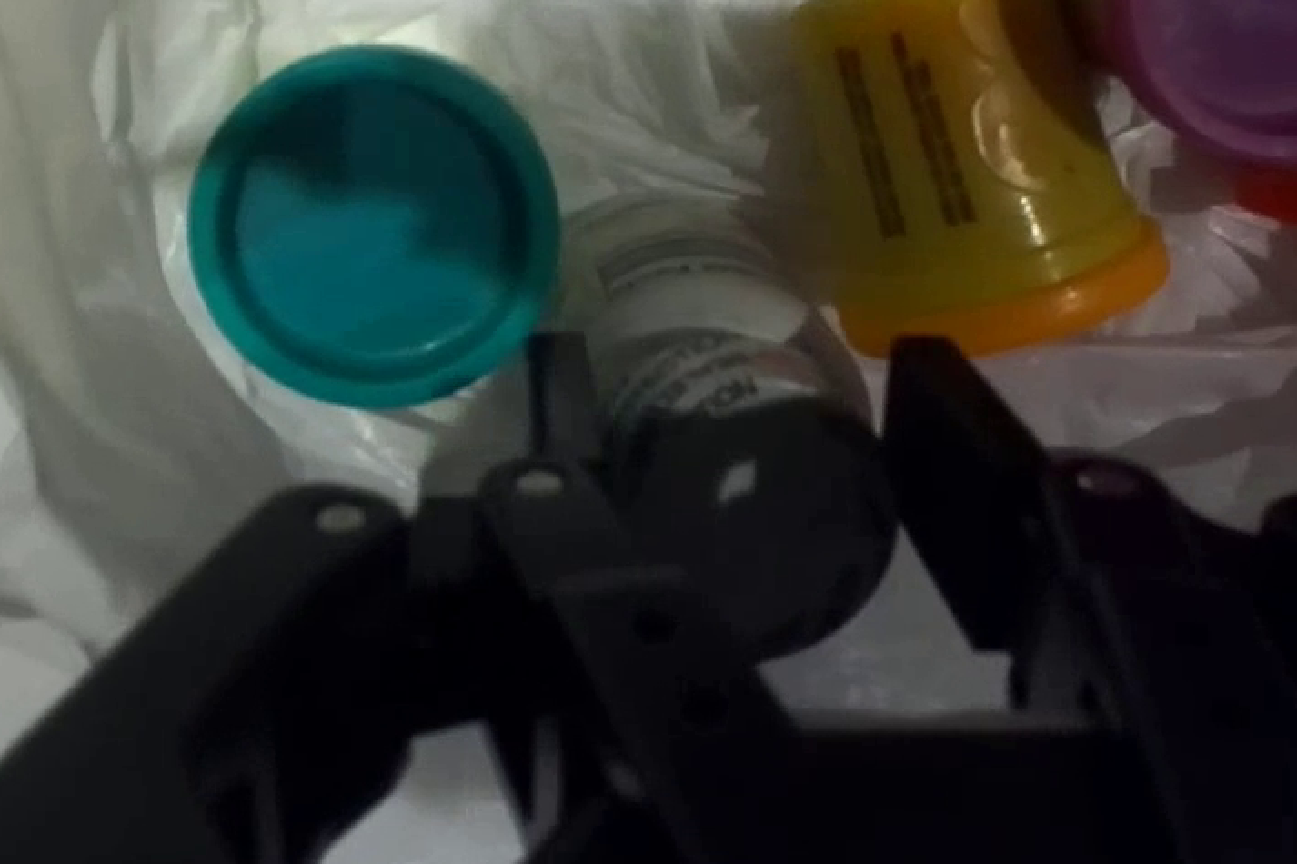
i wonder if the teal-lidded tub is wider than 2.6 centimetres
A) No B) Yes
B) Yes
What depth does the camera see the dark lid at pixel (759, 535) at?
A) 27.5 centimetres B) 15.6 centimetres C) 48.6 centimetres
B) 15.6 centimetres
depth from camera for the teal-lidded tub
A) 18.5 centimetres B) 10.4 centimetres
A) 18.5 centimetres
What's the straight distance from the orange lid at pixel (1032, 313) over to the teal-lidded tub at pixel (372, 224)?
A) 17.5 centimetres B) 32.5 centimetres C) 60.3 centimetres D) 9.5 centimetres
D) 9.5 centimetres
